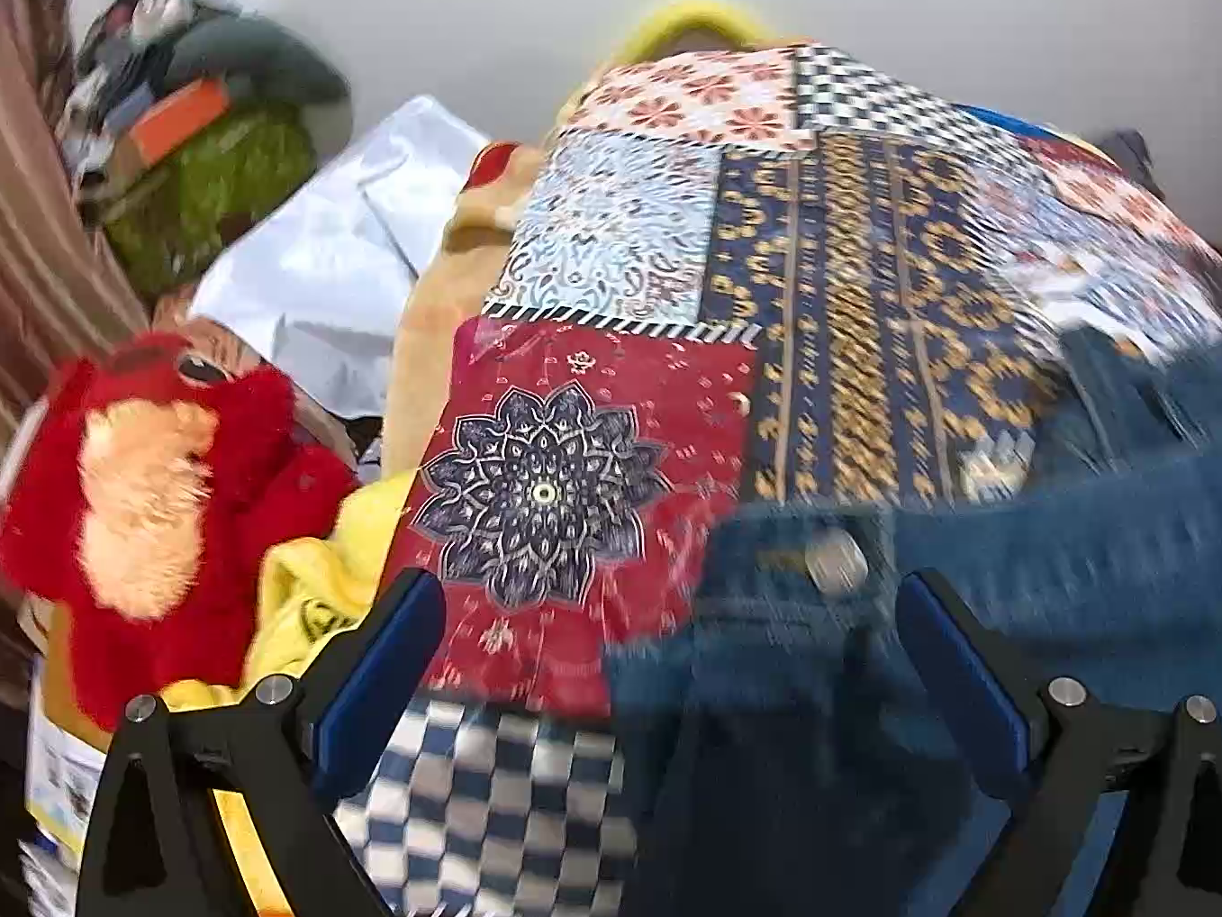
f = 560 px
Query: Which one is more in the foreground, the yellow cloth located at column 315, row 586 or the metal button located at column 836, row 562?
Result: The metal button
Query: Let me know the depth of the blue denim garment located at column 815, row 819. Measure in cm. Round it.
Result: 14 cm
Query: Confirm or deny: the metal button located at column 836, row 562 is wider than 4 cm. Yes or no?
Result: No
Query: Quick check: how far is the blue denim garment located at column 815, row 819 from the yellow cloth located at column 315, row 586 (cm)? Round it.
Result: 27 cm
